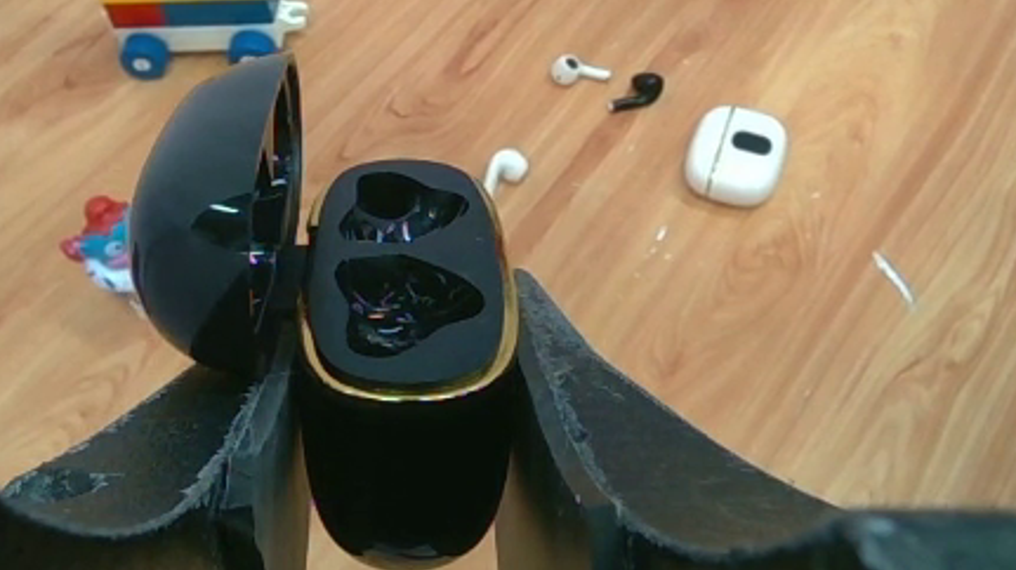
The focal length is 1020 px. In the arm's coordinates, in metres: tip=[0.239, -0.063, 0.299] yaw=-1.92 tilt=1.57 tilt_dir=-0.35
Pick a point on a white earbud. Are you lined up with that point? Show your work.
White earbud: pixel (571, 67)
Going straight down, the gripper lands at: (409, 288)
Gap right in the picture ~ 0.043 m
Gap up in the picture ~ 0.311 m
Picture right, in the arm's axes = (cos(yaw), sin(yaw)) = (cos(-1.92), sin(-1.92)) = (-0.342, -0.940)
Picture up, in the arm's axes = (-sin(yaw), cos(yaw)) = (0.940, -0.342)
Move = gap right * picture right + gap up * picture up = 0.043 * (-0.342, -0.940) + 0.311 * (0.940, -0.342) = (0.278, -0.147) m
Goal = tip + move = (0.239, -0.063) + (0.278, -0.147) = (0.517, -0.210) m
Distance to move = sqrt(0.278**2 + (-0.147)**2) = 0.314 m
Lined up (within 0.02 m)? 0.314 >= 0.02, so no
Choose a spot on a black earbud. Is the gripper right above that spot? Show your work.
Black earbud: pixel (647, 83)
Going straight down, the gripper lands at: (409, 288)
Gap right in the picture ~ 0.082 m
Gap up in the picture ~ 0.298 m
Picture right, in the arm's axes = (cos(yaw), sin(yaw)) = (cos(-1.92), sin(-1.92)) = (-0.342, -0.940)
Picture up, in the arm's axes = (-sin(yaw), cos(yaw)) = (0.940, -0.342)
Move = gap right * picture right + gap up * picture up = 0.082 * (-0.342, -0.940) + 0.298 * (0.940, -0.342) = (0.252, -0.179) m
Goal = tip + move = (0.239, -0.063) + (0.252, -0.179) = (0.491, -0.242) m
Distance to move = sqrt(0.252**2 + (-0.179)**2) = 0.309 m
Lined up (within 0.02 m)? 0.309 >= 0.02, so no
